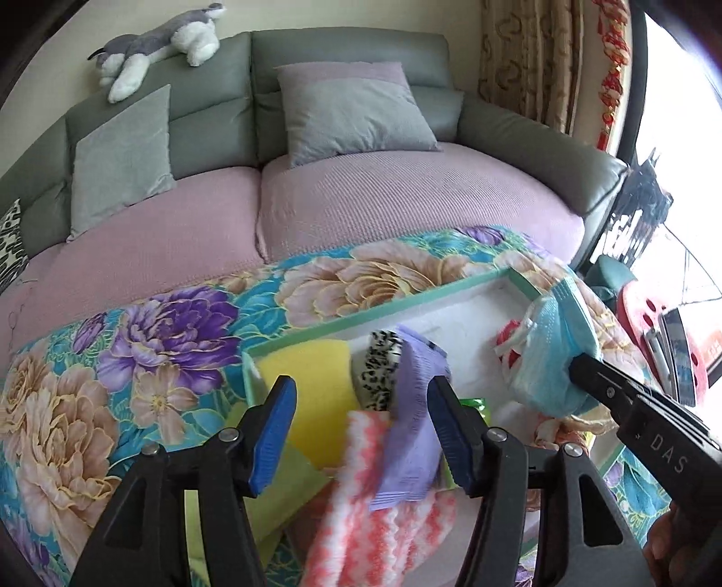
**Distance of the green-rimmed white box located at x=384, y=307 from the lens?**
The depth of the green-rimmed white box located at x=384, y=307 is 245 mm.

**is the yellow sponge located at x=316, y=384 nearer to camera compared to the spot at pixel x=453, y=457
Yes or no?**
no

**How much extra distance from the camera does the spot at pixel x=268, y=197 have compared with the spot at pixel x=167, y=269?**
From the viewpoint, the spot at pixel x=268, y=197 is farther than the spot at pixel x=167, y=269 by approximately 184 mm.

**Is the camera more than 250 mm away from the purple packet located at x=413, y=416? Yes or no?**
no

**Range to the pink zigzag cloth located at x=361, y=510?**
The camera depth at the pink zigzag cloth located at x=361, y=510 is 122 mm.

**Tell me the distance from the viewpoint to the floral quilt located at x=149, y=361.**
The floral quilt located at x=149, y=361 has a depth from the camera of 230 mm.

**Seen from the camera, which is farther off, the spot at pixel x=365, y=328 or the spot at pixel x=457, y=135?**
Depth comparison of the spot at pixel x=365, y=328 and the spot at pixel x=457, y=135: the farther is the spot at pixel x=457, y=135.

